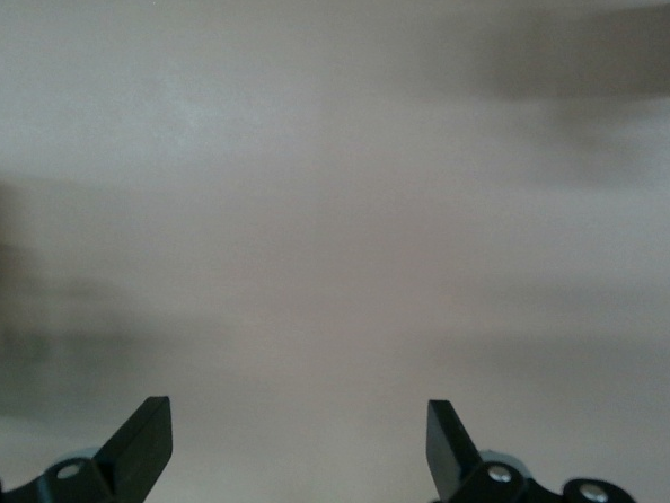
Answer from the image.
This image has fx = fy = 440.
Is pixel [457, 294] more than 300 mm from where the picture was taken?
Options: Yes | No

Yes

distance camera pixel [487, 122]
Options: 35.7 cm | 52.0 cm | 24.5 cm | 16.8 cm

52.0 cm

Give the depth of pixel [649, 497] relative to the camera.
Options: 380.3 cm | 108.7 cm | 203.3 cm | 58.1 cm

58.1 cm

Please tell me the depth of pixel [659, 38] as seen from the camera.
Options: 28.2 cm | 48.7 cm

48.7 cm

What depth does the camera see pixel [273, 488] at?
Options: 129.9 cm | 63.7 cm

63.7 cm

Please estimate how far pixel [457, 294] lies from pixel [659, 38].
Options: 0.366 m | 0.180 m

0.366 m

